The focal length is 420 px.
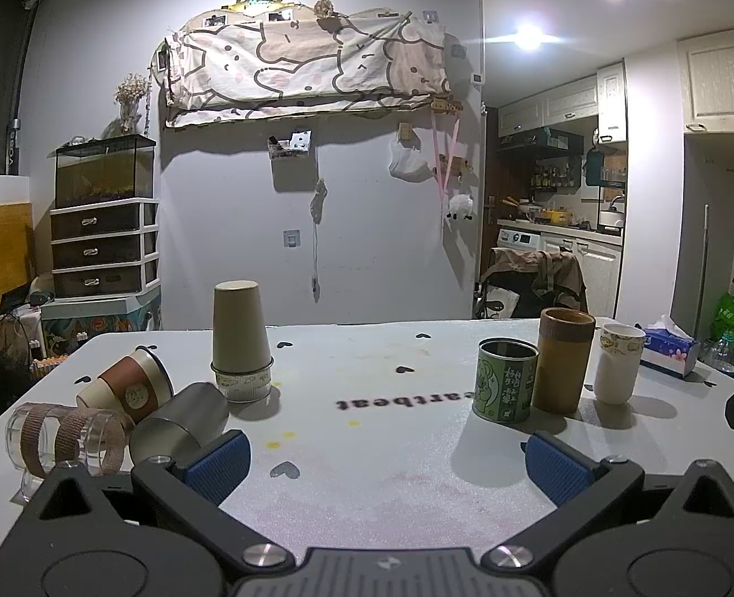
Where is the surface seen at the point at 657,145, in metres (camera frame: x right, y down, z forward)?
(1.423, -0.804, 1.618)

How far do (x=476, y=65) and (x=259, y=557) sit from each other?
159.2 cm

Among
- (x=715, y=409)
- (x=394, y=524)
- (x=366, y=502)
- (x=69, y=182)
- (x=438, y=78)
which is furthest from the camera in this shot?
(x=438, y=78)

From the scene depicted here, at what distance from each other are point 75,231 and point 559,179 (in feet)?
11.062

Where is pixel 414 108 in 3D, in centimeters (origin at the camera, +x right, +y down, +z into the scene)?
(15.2, -64.0, 129.5)

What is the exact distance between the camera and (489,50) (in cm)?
207.1

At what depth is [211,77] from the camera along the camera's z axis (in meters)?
1.162

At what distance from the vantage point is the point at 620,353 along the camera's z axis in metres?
0.456

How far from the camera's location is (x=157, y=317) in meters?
1.290

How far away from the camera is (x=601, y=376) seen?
0.483 metres

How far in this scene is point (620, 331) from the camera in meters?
0.471

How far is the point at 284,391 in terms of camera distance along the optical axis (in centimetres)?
53.1

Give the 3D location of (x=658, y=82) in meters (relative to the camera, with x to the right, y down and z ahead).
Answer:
(1.413, -1.123, 1.498)

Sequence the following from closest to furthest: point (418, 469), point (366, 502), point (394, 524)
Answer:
point (394, 524), point (366, 502), point (418, 469)

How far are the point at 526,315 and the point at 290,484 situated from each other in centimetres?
132.3

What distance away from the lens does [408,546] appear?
266mm

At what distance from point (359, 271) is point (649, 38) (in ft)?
6.036

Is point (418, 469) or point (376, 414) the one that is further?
point (376, 414)

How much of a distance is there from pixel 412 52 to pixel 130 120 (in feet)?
3.101

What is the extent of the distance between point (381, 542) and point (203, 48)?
1458 mm

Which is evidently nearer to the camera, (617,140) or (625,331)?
(625,331)

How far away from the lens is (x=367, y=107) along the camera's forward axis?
1.267 m

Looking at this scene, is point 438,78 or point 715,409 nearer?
point 715,409
